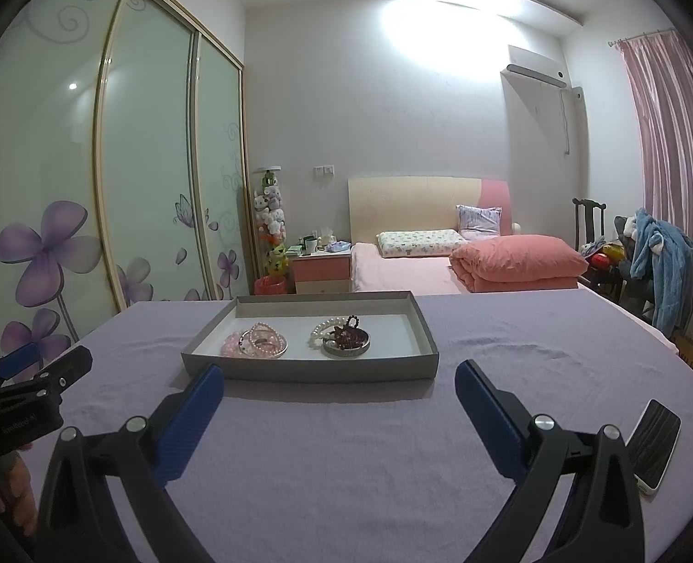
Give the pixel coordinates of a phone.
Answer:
[656,446]

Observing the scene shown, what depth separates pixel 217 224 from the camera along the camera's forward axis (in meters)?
1.765

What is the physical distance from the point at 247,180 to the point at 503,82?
263.7 cm

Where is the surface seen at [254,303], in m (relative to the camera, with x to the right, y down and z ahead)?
(-0.172, 0.040, 0.507)

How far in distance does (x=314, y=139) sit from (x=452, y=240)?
140.3cm

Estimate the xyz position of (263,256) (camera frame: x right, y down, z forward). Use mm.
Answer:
(-714, -213, 2349)

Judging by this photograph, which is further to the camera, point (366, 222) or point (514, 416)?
point (366, 222)

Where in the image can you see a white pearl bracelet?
(325,327)

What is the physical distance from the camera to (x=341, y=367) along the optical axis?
0.305 m

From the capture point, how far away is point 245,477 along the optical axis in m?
0.187

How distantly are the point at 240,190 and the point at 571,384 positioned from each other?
2.433m

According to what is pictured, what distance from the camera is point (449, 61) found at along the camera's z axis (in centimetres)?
188.2

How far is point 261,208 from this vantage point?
7.090 ft

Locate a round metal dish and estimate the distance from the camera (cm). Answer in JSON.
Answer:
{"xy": [347, 342], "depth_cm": 38.2}

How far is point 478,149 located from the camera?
7.012 feet

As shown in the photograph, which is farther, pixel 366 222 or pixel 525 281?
pixel 366 222

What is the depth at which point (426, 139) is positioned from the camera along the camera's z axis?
2143 millimetres

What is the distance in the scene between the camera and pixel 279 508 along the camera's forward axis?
160 mm

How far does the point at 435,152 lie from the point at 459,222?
2.103 feet

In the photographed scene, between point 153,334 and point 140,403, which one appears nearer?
point 140,403

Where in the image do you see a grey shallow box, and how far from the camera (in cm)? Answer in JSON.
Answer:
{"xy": [310, 368], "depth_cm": 30.8}
